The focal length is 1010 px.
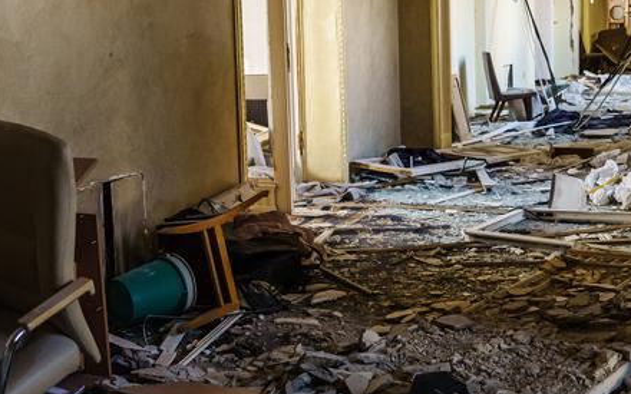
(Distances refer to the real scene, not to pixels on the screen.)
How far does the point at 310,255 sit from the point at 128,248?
3.02 ft

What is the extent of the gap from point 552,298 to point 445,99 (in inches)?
192

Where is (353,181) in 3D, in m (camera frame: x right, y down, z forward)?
(0.31, -0.13, 8.12)

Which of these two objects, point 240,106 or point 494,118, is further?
point 494,118

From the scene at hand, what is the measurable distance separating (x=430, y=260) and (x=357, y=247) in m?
0.53

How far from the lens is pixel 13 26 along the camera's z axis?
4256 mm

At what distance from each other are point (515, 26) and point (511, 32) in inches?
12.6

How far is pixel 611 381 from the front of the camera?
361 centimetres

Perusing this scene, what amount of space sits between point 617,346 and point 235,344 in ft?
5.01

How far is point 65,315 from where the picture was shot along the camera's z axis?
9.35ft

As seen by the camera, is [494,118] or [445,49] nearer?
[445,49]

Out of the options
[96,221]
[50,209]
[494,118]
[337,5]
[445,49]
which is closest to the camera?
[50,209]

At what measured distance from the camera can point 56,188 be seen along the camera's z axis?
2.67 meters

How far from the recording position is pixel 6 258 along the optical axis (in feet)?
9.46

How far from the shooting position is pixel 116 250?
4893 millimetres

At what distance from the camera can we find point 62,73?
15.0ft

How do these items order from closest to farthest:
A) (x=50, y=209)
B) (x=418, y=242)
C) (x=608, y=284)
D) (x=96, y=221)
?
(x=50, y=209), (x=96, y=221), (x=608, y=284), (x=418, y=242)

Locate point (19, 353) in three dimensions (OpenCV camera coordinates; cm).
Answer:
(-79, 42, 277)

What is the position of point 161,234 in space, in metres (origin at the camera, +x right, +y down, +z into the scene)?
(-0.72, 0.17, 4.77)

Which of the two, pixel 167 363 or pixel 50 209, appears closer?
pixel 50 209

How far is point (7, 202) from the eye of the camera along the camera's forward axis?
2.81m

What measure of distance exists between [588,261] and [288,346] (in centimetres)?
180

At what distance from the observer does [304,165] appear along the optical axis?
8.07 meters
